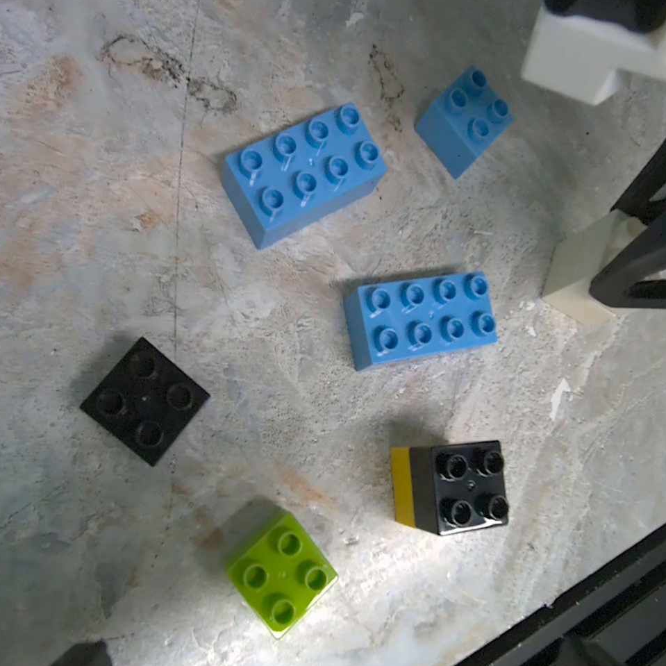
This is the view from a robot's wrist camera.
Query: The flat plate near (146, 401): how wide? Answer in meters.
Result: 0.032 m.
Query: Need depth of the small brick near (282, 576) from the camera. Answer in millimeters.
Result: 174 mm.
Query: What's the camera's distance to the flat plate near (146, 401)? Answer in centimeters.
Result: 16.6 cm.
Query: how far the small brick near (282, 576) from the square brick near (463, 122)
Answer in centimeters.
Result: 20.5 cm.
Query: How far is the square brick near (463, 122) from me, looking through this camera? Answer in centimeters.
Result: 22.0 cm.
